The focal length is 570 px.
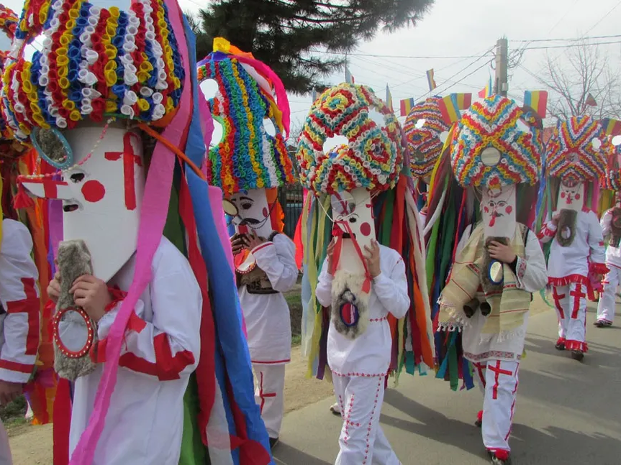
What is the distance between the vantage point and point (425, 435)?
432cm

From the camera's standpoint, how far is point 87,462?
1.80 meters

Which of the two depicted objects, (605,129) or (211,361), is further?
(605,129)

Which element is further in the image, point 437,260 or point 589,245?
point 589,245

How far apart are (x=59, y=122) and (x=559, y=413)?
452cm

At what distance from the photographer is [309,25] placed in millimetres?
8844

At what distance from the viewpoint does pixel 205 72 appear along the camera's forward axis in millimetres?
3967

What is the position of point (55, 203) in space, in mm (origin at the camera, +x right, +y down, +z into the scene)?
(-994, -115, 2188)

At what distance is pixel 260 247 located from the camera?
3802mm

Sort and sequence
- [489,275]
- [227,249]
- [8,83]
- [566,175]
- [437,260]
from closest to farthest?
[8,83]
[227,249]
[489,275]
[437,260]
[566,175]

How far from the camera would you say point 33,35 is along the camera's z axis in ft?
6.22

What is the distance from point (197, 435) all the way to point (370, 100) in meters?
2.20

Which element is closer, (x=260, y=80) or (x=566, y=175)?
(x=260, y=80)

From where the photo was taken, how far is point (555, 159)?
21.5 ft

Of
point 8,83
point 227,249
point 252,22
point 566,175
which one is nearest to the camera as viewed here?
point 8,83

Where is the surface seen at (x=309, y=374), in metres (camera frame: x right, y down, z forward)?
(-0.01, 0.99, 3.95)

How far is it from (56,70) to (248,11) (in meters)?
7.01

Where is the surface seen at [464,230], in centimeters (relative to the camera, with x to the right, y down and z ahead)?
(121, -2, 447)

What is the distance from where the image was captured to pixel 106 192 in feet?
6.28

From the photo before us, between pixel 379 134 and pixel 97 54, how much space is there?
1.88m

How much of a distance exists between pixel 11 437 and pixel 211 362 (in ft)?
8.78

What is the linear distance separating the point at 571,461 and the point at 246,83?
3.45 metres

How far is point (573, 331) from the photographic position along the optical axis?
632 centimetres
